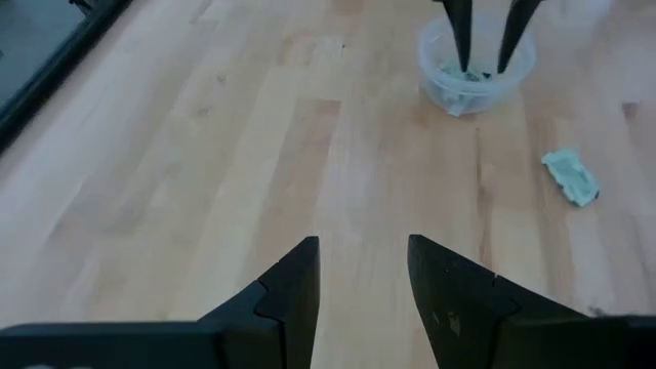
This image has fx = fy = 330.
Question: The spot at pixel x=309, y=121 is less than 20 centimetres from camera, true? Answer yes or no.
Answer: no

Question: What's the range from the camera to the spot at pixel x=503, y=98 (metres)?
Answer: 0.344 metres

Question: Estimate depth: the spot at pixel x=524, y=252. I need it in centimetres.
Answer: 26.0 centimetres

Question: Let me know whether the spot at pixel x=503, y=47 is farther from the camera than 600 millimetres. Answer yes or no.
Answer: no

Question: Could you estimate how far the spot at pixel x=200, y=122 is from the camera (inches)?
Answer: 14.0 inches

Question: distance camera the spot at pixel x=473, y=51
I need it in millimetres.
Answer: 360 millimetres

